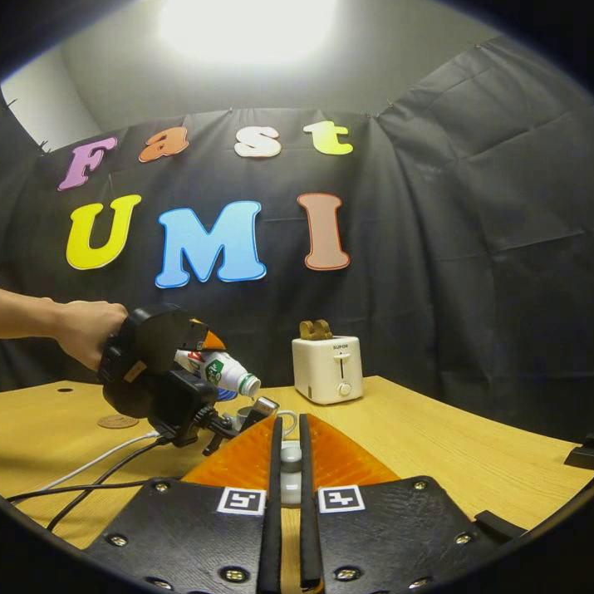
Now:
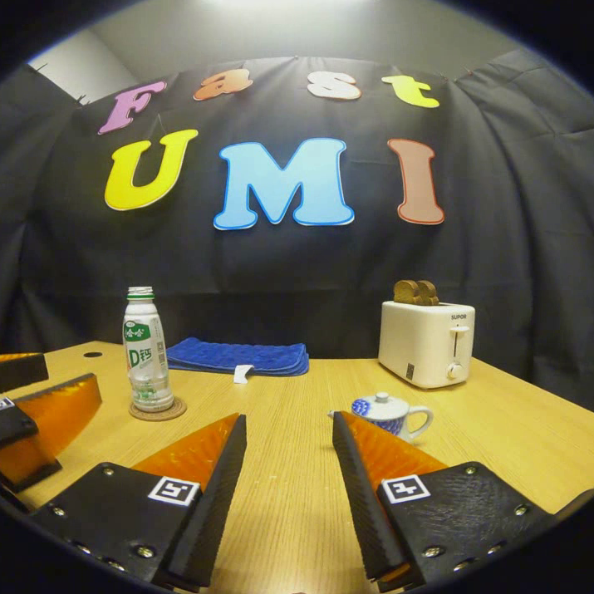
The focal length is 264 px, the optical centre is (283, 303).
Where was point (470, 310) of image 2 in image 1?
[353, 340]
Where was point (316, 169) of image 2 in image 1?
[236, 232]
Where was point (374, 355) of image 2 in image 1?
[292, 382]
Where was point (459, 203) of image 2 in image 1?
[364, 244]
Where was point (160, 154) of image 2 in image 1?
[111, 218]
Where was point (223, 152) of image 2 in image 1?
[161, 218]
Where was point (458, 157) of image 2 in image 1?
[366, 200]
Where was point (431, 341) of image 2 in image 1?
[319, 367]
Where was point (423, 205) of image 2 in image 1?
[327, 253]
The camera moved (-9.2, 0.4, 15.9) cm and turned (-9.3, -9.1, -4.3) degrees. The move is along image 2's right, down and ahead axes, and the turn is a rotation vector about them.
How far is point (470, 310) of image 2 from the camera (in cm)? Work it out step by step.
In image 1: (353, 340)
Lens distortion: too large to triangulate
Depth by eye ≈ 38.0 cm
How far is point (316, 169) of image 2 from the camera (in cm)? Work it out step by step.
In image 1: (236, 232)
Lens distortion: too large to triangulate
Depth by eye ≈ 63.5 cm
